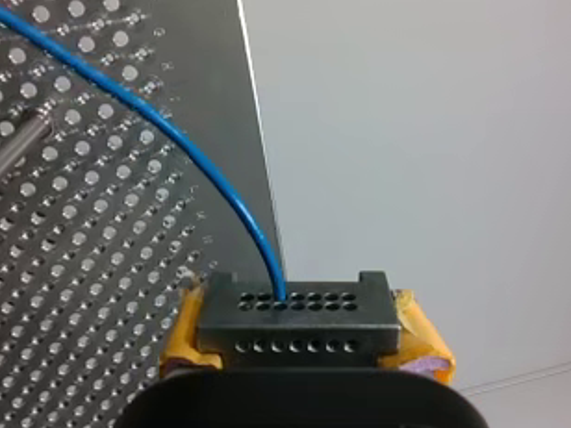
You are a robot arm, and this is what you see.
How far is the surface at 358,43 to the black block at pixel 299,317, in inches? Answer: 34.6 inches
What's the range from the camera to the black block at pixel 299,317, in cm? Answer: 11.4 centimetres
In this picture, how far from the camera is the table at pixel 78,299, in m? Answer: 0.392 metres
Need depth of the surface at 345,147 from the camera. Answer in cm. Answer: 100.4 centimetres
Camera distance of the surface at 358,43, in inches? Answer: 36.7 inches
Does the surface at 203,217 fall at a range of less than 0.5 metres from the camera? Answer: yes
